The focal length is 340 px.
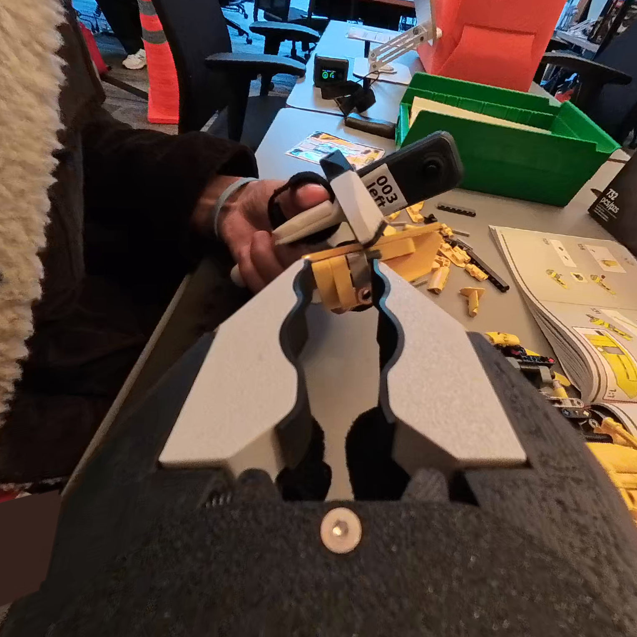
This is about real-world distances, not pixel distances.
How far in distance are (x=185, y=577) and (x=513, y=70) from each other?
3.779ft

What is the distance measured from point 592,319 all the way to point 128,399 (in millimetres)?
404

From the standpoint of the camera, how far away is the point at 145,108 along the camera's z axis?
2.288 m

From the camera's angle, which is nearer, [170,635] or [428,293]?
[170,635]

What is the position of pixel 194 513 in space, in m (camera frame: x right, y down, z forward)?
(-0.018, 0.030, 0.056)

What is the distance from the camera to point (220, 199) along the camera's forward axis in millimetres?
278

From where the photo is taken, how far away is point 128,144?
0.949 ft

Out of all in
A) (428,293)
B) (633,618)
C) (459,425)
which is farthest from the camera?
(428,293)

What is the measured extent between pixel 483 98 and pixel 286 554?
2.405 ft

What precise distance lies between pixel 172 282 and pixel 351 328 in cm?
16.7

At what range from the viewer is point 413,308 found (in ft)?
0.331

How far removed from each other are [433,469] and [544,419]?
26mm

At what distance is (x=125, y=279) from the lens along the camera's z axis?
31.9 cm

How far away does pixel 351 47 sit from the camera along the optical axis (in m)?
1.091

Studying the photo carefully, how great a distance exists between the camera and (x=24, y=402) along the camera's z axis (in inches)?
9.97

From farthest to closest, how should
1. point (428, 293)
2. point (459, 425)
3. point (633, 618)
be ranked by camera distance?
point (428, 293)
point (459, 425)
point (633, 618)

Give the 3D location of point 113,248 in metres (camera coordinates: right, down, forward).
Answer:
(-0.179, -0.065, 0.312)

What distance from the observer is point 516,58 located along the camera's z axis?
2.562 ft

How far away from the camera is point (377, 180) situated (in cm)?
26.8

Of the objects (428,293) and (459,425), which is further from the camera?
(428,293)

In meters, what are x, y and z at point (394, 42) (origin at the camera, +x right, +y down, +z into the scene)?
(0.225, -0.808, 0.909)

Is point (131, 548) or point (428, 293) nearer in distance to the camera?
point (131, 548)
